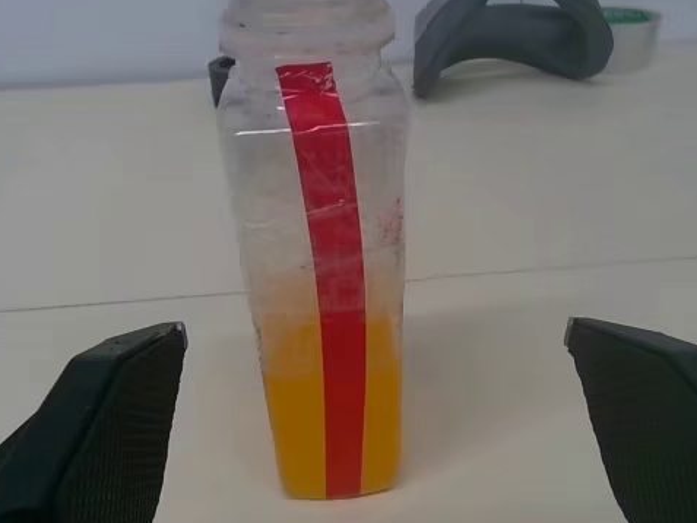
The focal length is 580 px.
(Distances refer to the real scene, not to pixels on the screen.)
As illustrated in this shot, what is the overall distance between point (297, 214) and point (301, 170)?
0.036 ft

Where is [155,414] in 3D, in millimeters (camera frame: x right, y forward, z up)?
(-29, 83, -23)

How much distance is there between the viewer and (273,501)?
7.14 inches

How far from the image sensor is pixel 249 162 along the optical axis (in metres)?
0.131

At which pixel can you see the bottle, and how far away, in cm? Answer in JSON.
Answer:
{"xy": [314, 218], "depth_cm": 13.7}

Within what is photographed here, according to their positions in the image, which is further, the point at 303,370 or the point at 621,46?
the point at 621,46

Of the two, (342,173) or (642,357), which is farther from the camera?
(342,173)

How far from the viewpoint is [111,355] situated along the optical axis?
76 millimetres

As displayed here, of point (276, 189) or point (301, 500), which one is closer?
point (276, 189)

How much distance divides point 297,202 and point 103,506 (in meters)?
0.084

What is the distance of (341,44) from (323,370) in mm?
84

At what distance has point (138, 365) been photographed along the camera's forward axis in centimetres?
7.9

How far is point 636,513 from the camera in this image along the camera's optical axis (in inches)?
3.18

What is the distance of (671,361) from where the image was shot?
0.076m

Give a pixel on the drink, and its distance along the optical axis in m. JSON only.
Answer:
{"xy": [326, 406], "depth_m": 0.165}

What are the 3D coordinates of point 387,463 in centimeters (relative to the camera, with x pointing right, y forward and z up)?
(1.3, 18.3, -6.5)

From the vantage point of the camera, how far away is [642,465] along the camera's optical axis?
0.263ft

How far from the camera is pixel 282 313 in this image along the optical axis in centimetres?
15.0
